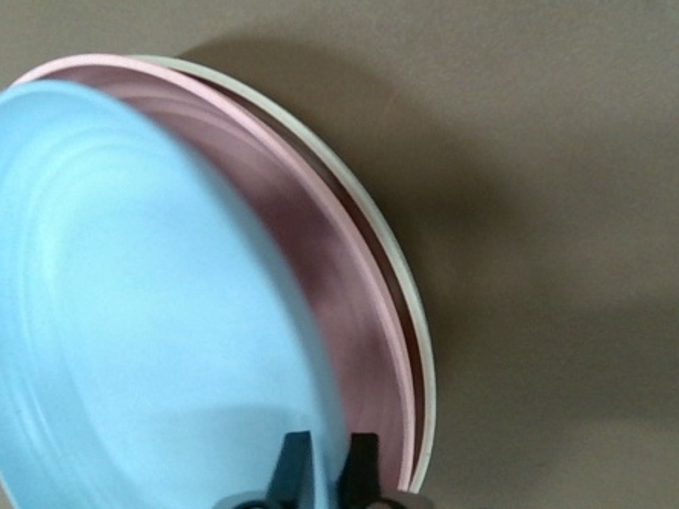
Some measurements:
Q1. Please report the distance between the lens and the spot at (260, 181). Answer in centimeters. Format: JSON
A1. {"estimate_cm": 19.9}

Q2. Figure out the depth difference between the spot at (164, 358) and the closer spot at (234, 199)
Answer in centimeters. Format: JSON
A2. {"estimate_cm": 6.4}

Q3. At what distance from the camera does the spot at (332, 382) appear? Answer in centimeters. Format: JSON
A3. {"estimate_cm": 15.5}

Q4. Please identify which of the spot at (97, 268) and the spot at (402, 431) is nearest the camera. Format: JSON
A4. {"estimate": "spot at (402, 431)"}

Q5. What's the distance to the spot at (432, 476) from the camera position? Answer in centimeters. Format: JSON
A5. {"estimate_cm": 21.3}

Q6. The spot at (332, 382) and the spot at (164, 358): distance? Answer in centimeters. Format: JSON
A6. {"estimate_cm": 10.2}

